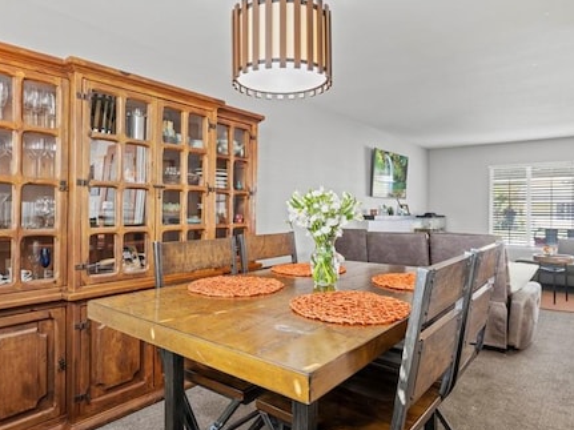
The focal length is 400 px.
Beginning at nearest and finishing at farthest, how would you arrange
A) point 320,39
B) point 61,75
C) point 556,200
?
1. point 320,39
2. point 61,75
3. point 556,200

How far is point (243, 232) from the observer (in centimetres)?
338

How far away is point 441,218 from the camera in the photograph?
796 centimetres

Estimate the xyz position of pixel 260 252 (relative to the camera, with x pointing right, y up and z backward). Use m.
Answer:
(-0.16, -0.23, -2.45)

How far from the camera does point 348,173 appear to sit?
551 centimetres

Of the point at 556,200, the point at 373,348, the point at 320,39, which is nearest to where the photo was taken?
the point at 373,348

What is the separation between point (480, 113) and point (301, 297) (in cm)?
459

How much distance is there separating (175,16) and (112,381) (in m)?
2.26

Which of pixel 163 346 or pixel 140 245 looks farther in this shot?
pixel 140 245

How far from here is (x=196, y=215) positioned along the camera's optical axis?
2.87m

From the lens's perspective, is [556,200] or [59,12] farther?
[556,200]

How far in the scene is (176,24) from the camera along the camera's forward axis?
2664mm

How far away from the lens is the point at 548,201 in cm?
718

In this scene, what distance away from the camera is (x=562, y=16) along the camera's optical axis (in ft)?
8.47

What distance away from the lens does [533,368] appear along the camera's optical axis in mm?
3140

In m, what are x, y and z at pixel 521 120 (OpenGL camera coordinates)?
(3.22, 1.30, -5.55)

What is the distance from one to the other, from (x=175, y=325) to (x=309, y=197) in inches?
34.1

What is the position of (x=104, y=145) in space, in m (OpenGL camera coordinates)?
(-1.06, 0.40, -2.33)

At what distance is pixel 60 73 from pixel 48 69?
58 millimetres

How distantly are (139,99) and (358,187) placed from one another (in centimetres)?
386

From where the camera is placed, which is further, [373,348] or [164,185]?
[164,185]

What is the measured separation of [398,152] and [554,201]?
2888 millimetres

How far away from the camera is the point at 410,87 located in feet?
13.4
